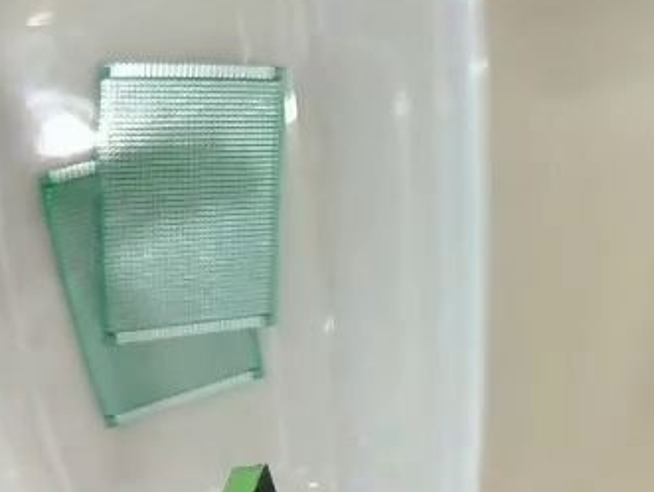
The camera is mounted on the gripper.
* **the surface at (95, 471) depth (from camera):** 32.3 cm
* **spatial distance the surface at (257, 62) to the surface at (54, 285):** 13.1 cm
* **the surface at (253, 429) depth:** 35.6 cm
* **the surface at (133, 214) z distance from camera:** 30.3 cm
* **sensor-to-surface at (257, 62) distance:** 30.9 cm
